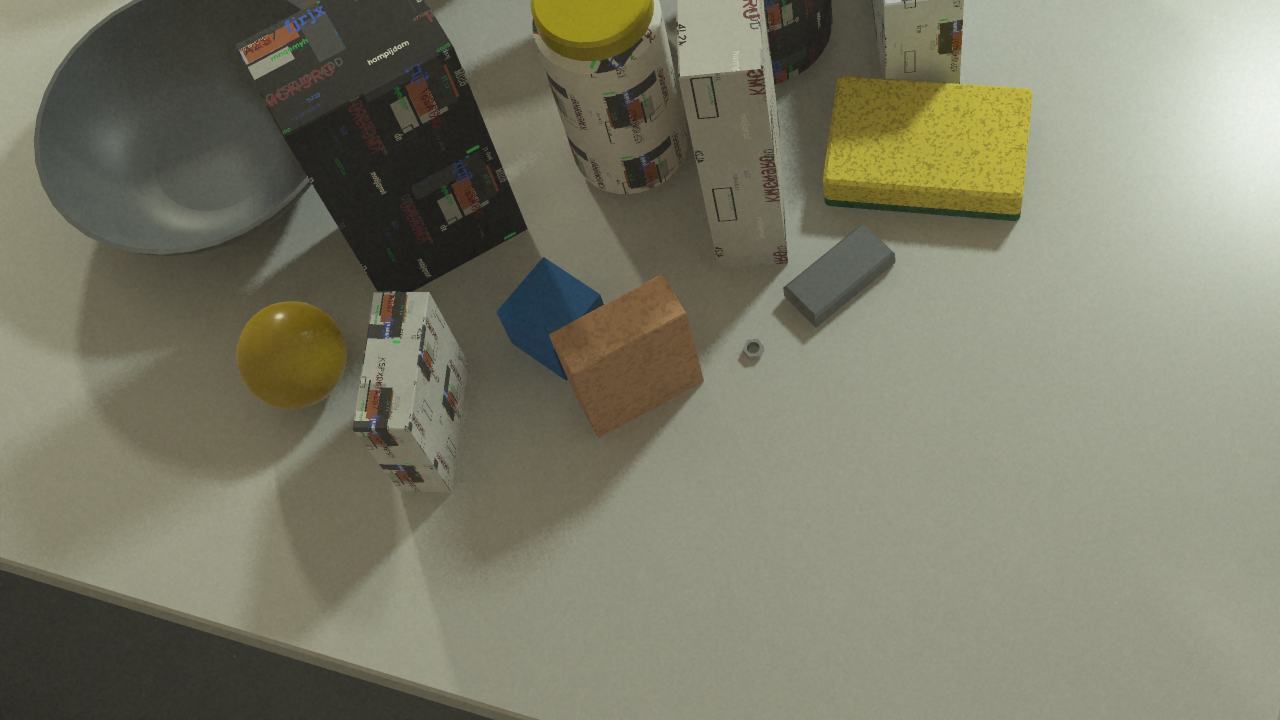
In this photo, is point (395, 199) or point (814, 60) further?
point (814, 60)

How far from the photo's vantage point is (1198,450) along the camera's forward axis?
2.820 feet

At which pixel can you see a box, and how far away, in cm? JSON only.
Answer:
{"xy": [386, 135], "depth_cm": 83.3}

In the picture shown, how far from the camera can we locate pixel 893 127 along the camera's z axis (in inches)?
36.51

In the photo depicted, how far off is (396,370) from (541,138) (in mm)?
205

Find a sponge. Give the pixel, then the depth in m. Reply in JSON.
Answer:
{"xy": [928, 148], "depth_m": 0.919}

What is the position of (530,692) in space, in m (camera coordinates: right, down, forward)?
(-0.053, 0.162, 0.856)

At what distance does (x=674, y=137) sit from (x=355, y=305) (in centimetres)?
19.7

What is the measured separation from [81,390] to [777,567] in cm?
39.5

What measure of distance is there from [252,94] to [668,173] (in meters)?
0.256

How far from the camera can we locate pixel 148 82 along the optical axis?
1021 mm

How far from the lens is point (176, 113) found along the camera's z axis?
40.26 inches

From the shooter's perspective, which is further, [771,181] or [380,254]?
[380,254]

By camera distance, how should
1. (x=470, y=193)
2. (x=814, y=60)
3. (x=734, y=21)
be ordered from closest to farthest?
(x=734, y=21), (x=470, y=193), (x=814, y=60)

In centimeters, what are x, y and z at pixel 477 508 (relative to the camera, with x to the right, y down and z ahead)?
(-8.3, 7.6, 89.9)

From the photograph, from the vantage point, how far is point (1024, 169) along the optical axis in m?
0.908

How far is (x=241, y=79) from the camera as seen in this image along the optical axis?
1.024 meters

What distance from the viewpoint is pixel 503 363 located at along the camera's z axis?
0.931 meters

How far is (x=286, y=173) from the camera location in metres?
0.994
